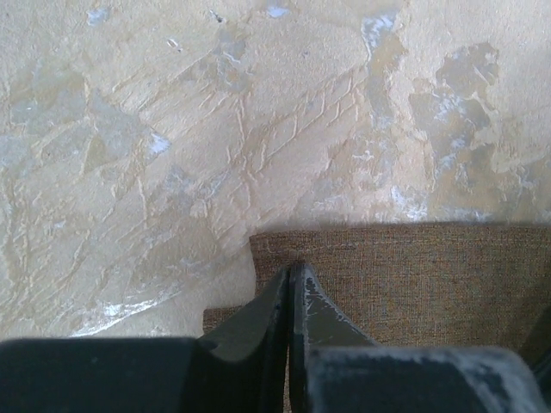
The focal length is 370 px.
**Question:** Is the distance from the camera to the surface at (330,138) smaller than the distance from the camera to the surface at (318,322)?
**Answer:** No.

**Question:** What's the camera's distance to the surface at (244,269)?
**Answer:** 15.7 cm.

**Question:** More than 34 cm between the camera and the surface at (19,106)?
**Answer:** No.

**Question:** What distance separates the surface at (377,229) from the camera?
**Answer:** 16.3 cm.

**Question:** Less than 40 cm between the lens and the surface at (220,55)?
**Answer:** Yes.

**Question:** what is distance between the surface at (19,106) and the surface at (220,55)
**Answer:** 7.7 cm.

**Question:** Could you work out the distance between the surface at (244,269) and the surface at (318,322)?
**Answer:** 7.0 cm.

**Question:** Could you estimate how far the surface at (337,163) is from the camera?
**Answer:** 16.3 cm.

